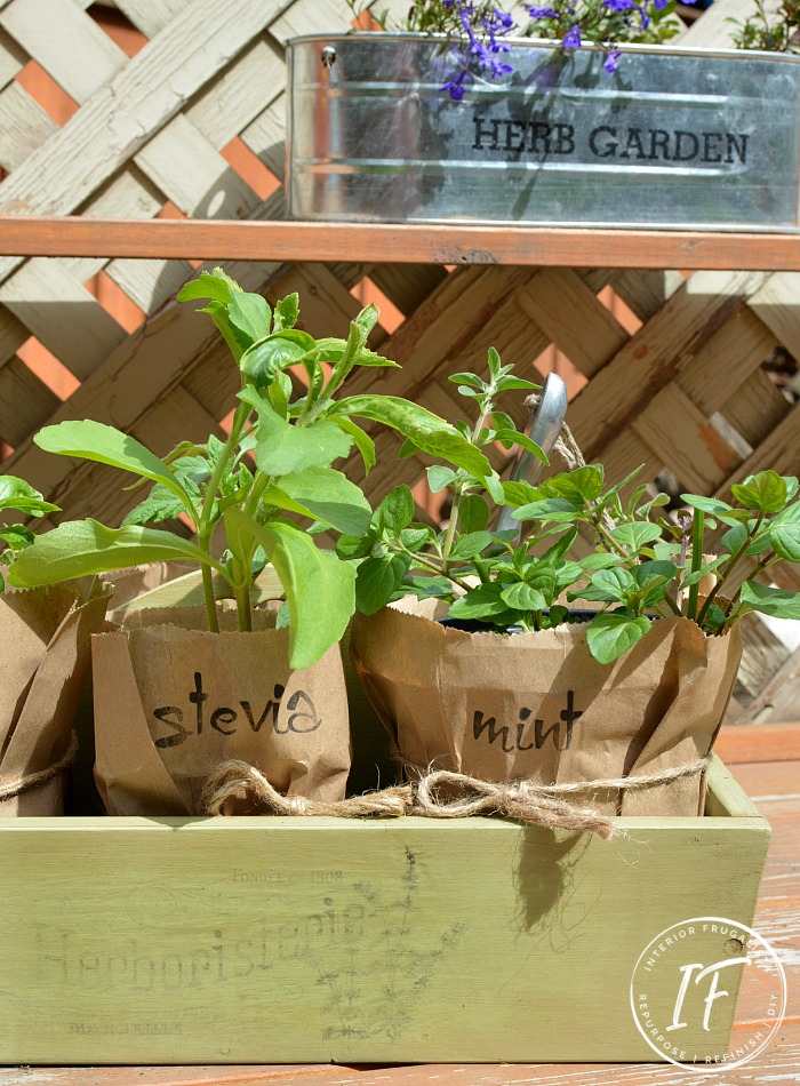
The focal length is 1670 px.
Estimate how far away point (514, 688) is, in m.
0.743
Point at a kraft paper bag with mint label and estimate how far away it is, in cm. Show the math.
Pixel: (546, 704)
Opposite edges: (358, 673), (718, 725)
Span in pixels = sqrt((718 - 358)^2 + (725 - 673)^2) = 364 px
Physical span: about 16.4 cm
Distance = focal length * physical span / span in pixels = 1670 * 16.4 / 364 = 75.2 cm
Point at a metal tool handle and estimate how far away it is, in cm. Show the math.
Pixel: (541, 436)
Opposite edges: (503, 530), (560, 378)
Span in pixels = sqrt((560 - 503)^2 + (530 - 378)^2) = 162 px
Physical span: about 8.1 cm
Distance = focal length * physical span / span in pixels = 1670 * 8.1 / 162 = 83.5 cm
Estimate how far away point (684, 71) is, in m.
1.080
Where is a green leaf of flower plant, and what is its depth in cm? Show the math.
Pixel: (416, 429)
Opposite edges: (345, 397), (490, 464)
Span in pixels = sqrt((490 - 345)^2 + (464 - 397)^2) = 160 px
Physical span: about 7.0 cm
Distance = focal length * physical span / span in pixels = 1670 * 7.0 / 160 = 73.1 cm
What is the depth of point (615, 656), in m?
0.720
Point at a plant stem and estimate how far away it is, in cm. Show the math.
Pixel: (208, 509)
Opposite edges: (208, 628), (240, 404)
Span in pixels = sqrt((240 - 208)^2 + (628 - 404)^2) = 226 px
Physical span: about 10.0 cm
Distance = focal length * physical span / span in pixels = 1670 * 10.0 / 226 = 73.9 cm
